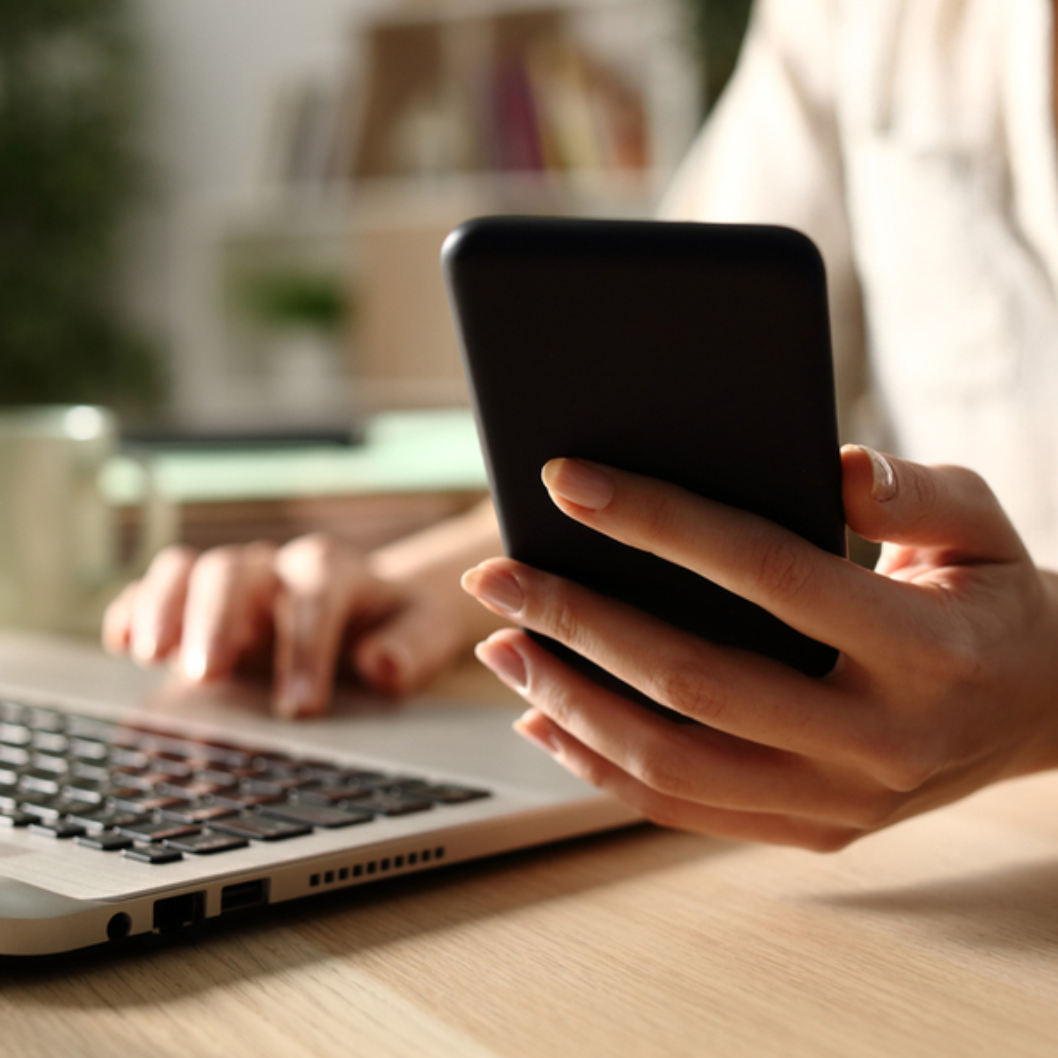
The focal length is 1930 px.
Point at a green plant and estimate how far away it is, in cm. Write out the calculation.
Location: (295, 298)
Endpoints: (235, 291), (350, 305)
Size in pixels = sqrt((350 - 235)^2 + (305 - 291)^2) = 116 px
Real size: about 13.0 cm
Distance from the camera = focal length * real size / size in pixels = 1930 * 13.0 / 116 = 216.3 cm
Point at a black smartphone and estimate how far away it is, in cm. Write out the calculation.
Location: (653, 394)
Endpoints: (522, 217), (836, 655)
Size in pixels = sqrt((836 - 522)^2 + (655 - 217)^2) = 539 px
Real size: about 10.4 cm
Distance from the camera = focal length * real size / size in pixels = 1930 * 10.4 / 539 = 37.2 cm
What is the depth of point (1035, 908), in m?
0.409
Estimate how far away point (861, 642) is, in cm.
38.4
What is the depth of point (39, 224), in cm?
240.8
